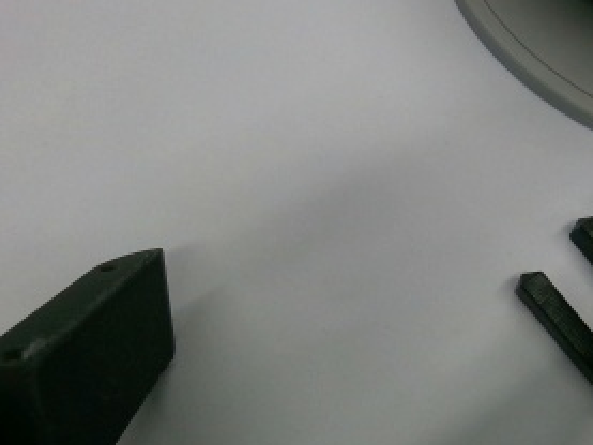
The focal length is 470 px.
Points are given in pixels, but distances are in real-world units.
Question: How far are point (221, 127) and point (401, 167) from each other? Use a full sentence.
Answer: The direct distance between point (221, 127) and point (401, 167) works out to 1.8 inches.

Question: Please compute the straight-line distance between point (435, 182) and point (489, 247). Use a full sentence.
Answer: Taking depth into account, point (435, 182) and point (489, 247) are 0.8 inches apart.

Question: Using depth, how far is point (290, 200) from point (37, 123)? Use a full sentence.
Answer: The vector from point (290, 200) to point (37, 123) has a length of 2.6 inches.

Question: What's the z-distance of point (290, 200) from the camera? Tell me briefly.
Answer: The camera is separated from point (290, 200) by 4.4 inches.

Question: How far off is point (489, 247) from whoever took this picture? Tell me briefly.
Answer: The camera depth at point (489, 247) is 4.1 inches.

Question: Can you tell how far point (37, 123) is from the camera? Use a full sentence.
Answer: The estimated depth of point (37, 123) from the camera is 4.9 inches.

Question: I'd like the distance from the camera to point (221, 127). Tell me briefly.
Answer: By my estimate, point (221, 127) is 4.8 inches from the camera.

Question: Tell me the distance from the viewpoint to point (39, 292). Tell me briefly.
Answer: Point (39, 292) lies at roughly 4.1 inches from the camera.

